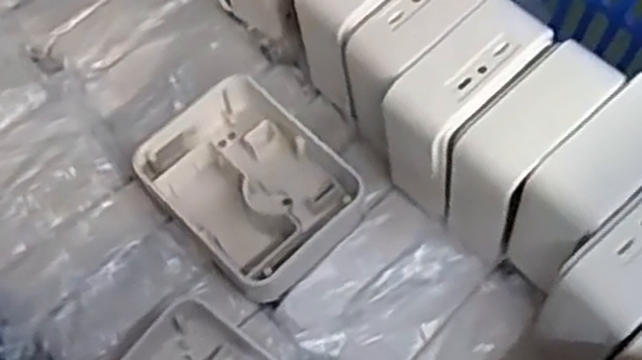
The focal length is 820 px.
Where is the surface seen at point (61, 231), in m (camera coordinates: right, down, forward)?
(-0.169, 0.034, 0.535)

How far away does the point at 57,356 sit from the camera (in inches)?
19.72

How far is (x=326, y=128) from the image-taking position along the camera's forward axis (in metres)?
0.574

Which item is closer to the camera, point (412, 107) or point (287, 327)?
point (412, 107)

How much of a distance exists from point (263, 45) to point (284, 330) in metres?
0.214

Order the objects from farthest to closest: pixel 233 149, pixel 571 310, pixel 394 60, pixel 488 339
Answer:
pixel 233 149, pixel 488 339, pixel 394 60, pixel 571 310

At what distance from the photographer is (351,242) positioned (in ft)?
1.756

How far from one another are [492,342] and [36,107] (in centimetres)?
34.7

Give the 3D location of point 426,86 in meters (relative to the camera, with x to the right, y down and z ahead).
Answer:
(0.057, -0.050, 0.441)

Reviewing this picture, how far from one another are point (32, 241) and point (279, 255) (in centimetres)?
16.5

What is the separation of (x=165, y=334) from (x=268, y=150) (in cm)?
14.1

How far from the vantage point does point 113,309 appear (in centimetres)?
50.7

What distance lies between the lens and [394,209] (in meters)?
0.544

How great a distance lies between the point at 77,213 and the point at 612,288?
0.335 meters

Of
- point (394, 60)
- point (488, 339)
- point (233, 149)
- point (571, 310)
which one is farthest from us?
point (233, 149)

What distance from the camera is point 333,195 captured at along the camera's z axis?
53.3cm

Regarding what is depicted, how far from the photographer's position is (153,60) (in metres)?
0.594

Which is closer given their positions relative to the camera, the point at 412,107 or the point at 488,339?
the point at 412,107

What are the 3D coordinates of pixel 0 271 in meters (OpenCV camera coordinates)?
(-0.203, 0.058, 0.520)

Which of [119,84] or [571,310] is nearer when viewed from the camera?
[571,310]

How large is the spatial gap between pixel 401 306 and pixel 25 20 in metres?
0.345

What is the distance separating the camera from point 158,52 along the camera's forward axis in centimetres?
59.7

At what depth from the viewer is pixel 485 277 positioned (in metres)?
0.523
